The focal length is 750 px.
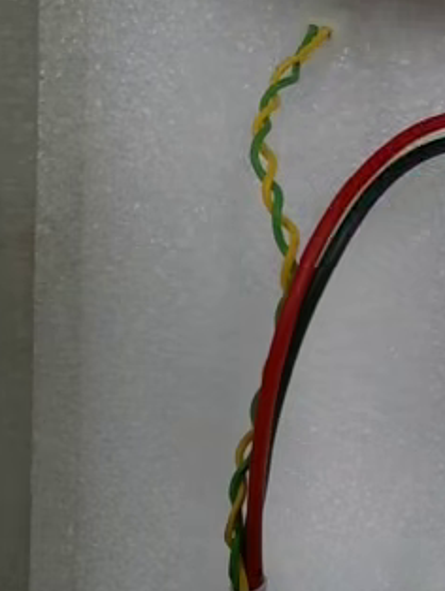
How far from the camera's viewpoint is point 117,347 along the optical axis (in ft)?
0.410

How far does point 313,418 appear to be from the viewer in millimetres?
122

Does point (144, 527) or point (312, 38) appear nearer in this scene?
point (312, 38)

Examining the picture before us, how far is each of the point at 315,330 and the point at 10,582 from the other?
6.9 cm

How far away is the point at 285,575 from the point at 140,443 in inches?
1.34

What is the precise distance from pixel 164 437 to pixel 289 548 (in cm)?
2.9

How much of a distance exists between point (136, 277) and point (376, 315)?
0.039 meters

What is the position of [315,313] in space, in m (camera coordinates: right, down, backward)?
(0.015, 0.003, -0.118)

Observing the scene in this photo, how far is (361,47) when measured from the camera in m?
0.109

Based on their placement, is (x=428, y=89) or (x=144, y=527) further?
(x=144, y=527)

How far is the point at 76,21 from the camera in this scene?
0.115 meters

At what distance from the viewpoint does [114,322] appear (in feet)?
0.407

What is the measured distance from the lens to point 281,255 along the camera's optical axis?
118mm

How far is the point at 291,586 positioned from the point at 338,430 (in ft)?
0.099

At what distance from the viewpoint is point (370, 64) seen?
11.0cm

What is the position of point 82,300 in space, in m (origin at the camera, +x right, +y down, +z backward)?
(-0.023, 0.001, -0.124)

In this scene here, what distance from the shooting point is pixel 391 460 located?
0.399ft

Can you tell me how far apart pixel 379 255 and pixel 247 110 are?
3.0 centimetres

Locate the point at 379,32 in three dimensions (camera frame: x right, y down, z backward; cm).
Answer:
(2.3, -3.9, -10.9)

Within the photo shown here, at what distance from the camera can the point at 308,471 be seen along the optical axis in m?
0.124
